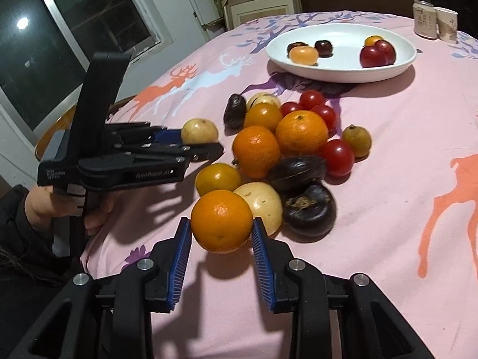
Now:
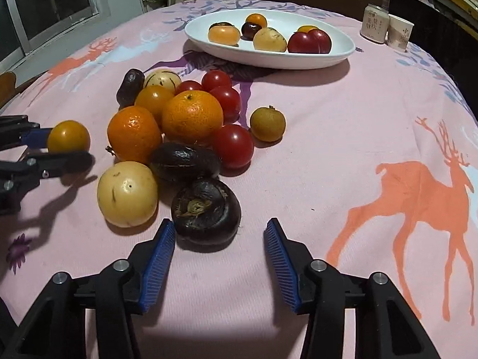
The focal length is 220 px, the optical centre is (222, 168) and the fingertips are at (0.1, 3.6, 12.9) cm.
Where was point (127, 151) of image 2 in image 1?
[256, 164]
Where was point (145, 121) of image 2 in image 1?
[269, 138]
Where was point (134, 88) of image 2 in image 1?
[240, 111]
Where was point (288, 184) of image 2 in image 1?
[384, 183]
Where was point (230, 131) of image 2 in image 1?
[335, 144]
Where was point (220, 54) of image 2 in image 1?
[305, 74]
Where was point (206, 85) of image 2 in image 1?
[305, 105]
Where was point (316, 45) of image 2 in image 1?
[383, 56]
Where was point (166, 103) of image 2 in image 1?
[279, 123]
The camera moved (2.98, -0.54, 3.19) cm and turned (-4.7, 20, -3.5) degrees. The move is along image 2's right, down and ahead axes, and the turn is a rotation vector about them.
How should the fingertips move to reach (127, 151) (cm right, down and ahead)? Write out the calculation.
In image 1: (256, 164)
Lens distortion: too large to triangulate
Depth ≈ 13.9 cm
Right of the camera ≈ -6.4 cm
Down from the camera ≈ -1.2 cm
Offset = (right, down, depth) − fingertips = (-6.4, -1.2, 13.9) − (0.1, 3.6, 12.9) = (-6.5, -4.8, 1.0) cm
Would closing now pinch that exact spot? no
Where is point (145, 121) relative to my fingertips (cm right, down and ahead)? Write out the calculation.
In image 1: (269, 138)
Lens distortion: too large to triangulate
Depth ≈ 14.0 cm
Right of the camera ≈ -5.2 cm
Down from the camera ≈ -3.2 cm
Offset = (right, down, depth) − fingertips = (-5.2, -3.2, 14.0) − (0.1, 3.6, 12.9) = (-5.3, -6.8, 1.1) cm
Would closing now pinch that exact spot? no
